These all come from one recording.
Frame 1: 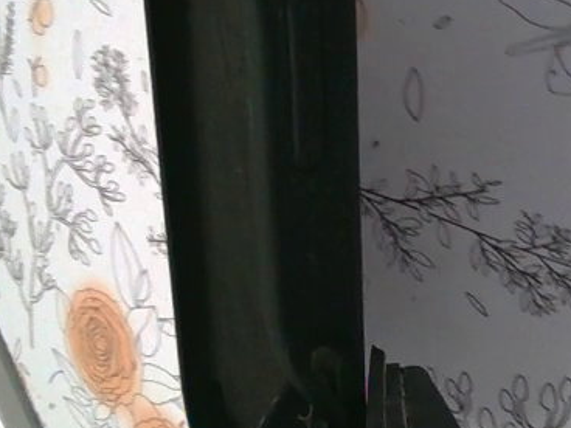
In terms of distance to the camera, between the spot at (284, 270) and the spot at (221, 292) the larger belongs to the spot at (221, 292).
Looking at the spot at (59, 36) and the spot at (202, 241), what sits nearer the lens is the spot at (202, 241).
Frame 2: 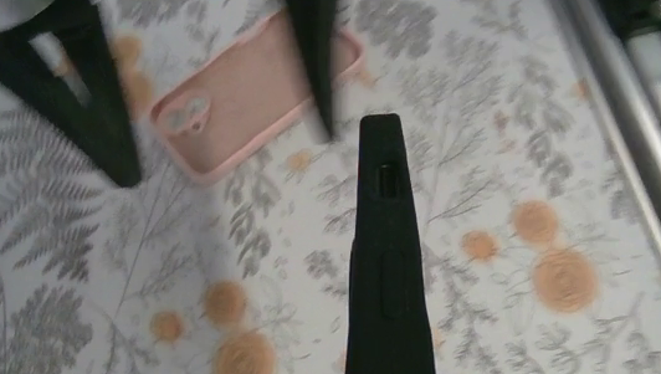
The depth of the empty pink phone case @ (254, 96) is 39.1 centimetres.
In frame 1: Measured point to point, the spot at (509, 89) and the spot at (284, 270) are 6.5 centimetres apart.
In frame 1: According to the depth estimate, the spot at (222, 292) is 14.2 centimetres from the camera.
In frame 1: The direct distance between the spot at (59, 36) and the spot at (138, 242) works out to 6.8 centimetres.
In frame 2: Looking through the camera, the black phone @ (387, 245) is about 9.7 centimetres away.
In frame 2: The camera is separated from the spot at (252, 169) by 37.4 centimetres.
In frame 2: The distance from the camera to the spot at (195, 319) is 34.1 centimetres.
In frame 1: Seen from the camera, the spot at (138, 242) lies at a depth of 19.9 centimetres.
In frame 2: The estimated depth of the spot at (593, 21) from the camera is 37.9 centimetres.
